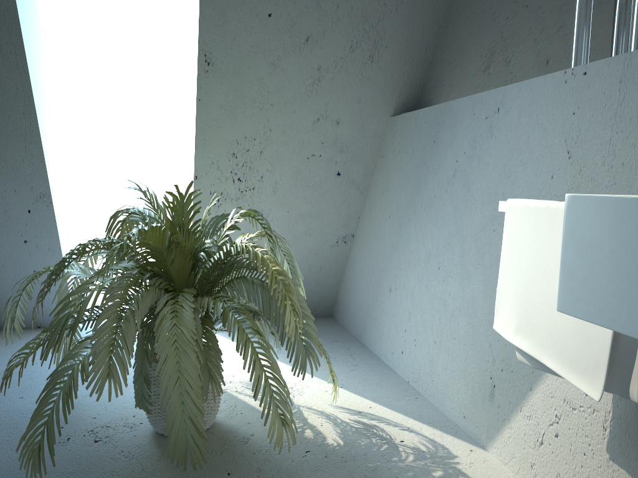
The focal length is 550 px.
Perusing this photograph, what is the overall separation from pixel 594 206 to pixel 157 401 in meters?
1.54

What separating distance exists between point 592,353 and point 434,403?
1.22 m

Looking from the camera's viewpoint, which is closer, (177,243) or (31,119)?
(177,243)

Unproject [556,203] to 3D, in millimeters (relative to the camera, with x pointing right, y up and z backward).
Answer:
(537, 80, -1248)

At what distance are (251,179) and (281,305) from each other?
3.86 feet

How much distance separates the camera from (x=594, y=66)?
141 centimetres

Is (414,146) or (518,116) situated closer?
(518,116)

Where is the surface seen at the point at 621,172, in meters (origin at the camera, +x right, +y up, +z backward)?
(0.73, 0.16, -1.33)

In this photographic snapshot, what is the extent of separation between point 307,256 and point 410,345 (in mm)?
998

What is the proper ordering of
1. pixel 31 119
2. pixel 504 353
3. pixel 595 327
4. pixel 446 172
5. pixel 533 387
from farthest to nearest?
pixel 31 119 > pixel 446 172 > pixel 504 353 > pixel 533 387 > pixel 595 327

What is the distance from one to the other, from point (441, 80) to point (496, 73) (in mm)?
444

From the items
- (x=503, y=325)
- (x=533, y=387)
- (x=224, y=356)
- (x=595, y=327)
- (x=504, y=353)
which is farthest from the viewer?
(x=224, y=356)

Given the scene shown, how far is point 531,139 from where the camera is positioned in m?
1.66

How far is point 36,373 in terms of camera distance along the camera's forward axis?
251 cm

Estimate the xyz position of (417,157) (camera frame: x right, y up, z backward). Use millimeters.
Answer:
(431, 357, -2426)

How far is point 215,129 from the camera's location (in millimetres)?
2577

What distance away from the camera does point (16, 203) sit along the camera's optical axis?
8.68ft

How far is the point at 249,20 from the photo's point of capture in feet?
7.42

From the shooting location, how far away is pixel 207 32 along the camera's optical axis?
7.43ft

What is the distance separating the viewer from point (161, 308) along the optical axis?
1800 millimetres

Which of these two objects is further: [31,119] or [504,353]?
[31,119]

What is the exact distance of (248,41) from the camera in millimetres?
2322

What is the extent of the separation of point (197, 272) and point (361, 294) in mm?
1362
